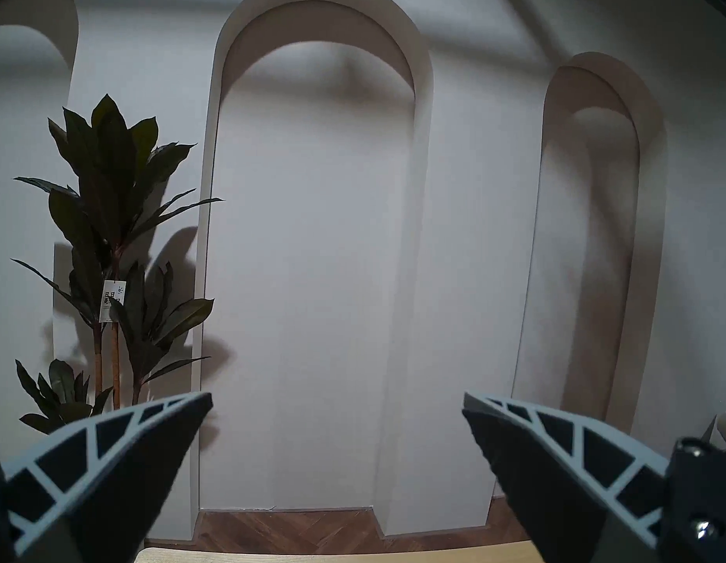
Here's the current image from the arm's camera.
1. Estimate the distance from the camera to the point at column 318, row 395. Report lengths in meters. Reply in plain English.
Looks like 1.60 meters.
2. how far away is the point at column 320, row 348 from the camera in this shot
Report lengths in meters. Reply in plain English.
I'd estimate 1.59 meters.
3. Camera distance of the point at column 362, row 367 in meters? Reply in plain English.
It's about 1.64 meters away.
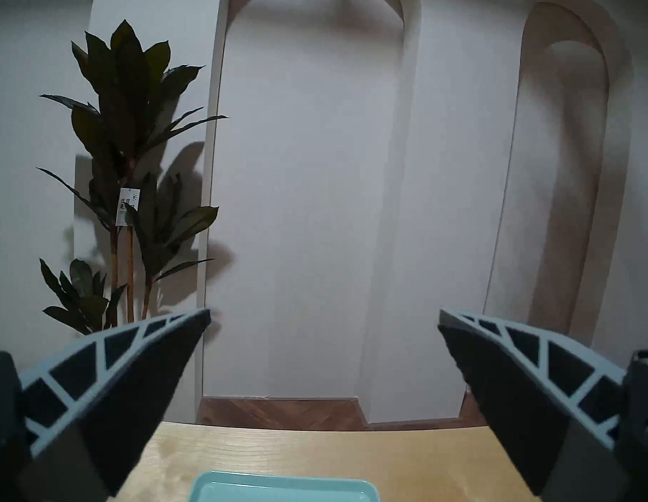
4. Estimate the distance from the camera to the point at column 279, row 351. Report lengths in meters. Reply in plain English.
Looks like 1.73 meters.
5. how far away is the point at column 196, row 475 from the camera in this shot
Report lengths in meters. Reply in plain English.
I'd estimate 0.44 meters.
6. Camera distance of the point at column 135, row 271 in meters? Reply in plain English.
It's about 1.29 meters away.
